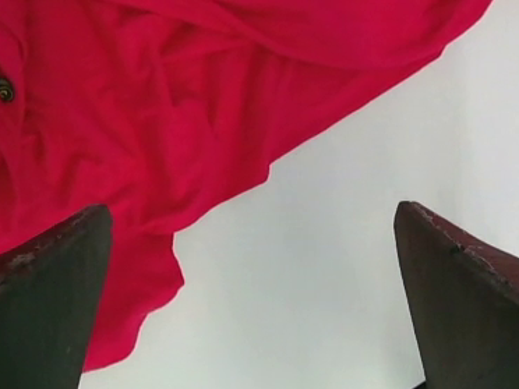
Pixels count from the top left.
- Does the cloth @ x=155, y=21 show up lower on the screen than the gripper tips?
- no
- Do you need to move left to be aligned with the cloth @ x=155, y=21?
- yes
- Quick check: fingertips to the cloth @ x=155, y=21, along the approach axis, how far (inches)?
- roughly 8 in
